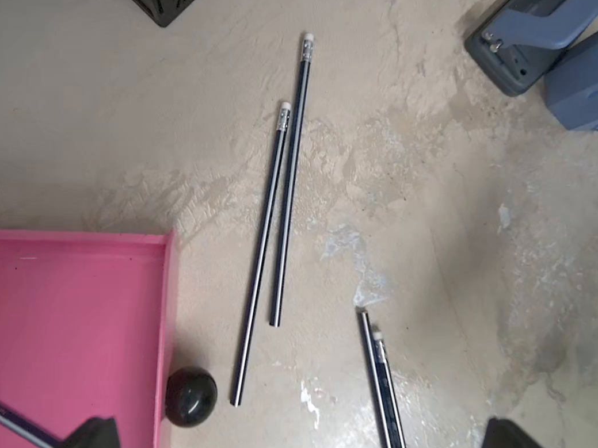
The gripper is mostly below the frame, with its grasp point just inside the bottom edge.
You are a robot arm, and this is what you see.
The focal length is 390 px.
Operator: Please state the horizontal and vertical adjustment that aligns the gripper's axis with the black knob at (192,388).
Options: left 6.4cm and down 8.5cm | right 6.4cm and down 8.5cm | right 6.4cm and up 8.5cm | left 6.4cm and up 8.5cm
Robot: left 6.4cm and down 8.5cm
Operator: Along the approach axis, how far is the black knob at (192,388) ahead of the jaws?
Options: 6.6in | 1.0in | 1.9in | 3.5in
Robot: 3.5in
